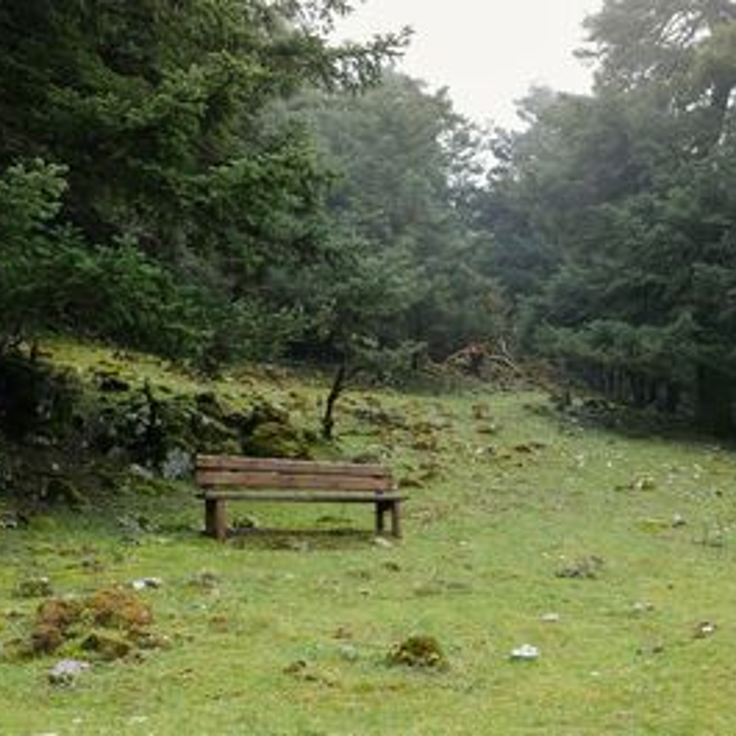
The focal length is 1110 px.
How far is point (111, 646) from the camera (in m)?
7.434
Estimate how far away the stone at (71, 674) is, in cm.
676.2
